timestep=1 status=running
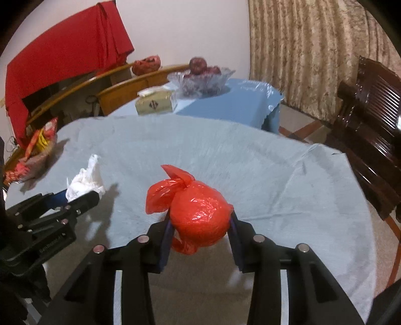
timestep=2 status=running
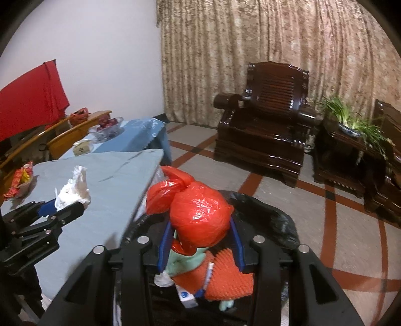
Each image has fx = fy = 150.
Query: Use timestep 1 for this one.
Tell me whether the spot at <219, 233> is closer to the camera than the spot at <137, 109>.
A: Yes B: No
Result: A
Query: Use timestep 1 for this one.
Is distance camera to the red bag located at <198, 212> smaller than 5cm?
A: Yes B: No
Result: B
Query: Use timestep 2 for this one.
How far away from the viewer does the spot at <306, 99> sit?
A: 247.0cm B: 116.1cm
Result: B
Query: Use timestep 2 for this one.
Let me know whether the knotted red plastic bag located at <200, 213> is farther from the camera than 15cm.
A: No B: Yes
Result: A
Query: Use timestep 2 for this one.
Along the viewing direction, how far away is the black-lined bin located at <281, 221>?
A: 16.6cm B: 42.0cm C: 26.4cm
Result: C
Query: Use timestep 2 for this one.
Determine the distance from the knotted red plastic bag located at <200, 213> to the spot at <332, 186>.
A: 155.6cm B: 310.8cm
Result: A
